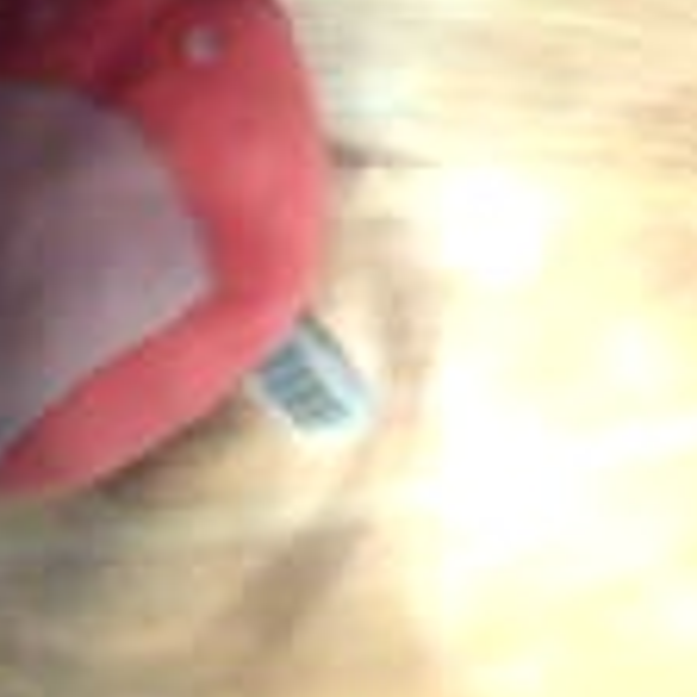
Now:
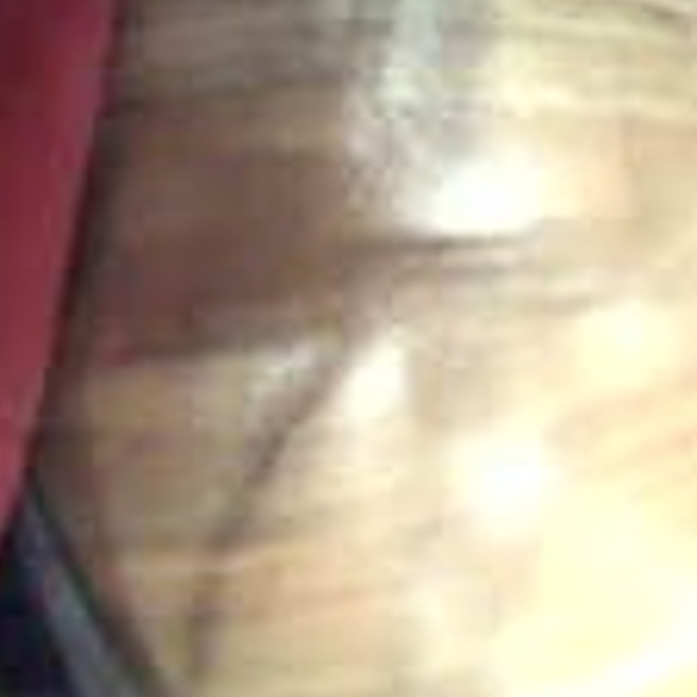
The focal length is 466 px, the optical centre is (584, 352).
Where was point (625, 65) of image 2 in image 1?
[546, 200]
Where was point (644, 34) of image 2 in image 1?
[554, 186]
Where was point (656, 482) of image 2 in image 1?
[563, 357]
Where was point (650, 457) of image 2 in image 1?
[560, 346]
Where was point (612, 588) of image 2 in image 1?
[547, 403]
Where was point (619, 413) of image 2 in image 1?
[546, 326]
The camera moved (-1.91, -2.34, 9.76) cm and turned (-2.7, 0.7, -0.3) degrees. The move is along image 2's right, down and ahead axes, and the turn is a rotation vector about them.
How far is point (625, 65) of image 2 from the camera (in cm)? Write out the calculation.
In image 1: (546, 200)
Lens distortion: too large to triangulate
Depth by eye ≈ 5.0 cm
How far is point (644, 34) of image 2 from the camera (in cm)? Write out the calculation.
In image 1: (554, 186)
Lens distortion: too large to triangulate
Depth by eye ≈ 5.0 cm
